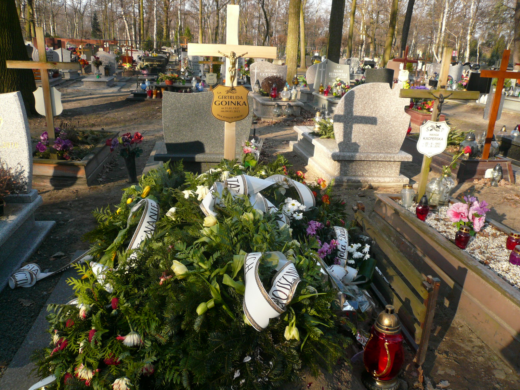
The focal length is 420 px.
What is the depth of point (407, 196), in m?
3.70
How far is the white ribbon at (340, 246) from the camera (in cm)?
255.0
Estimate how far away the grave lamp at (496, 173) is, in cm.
550.0
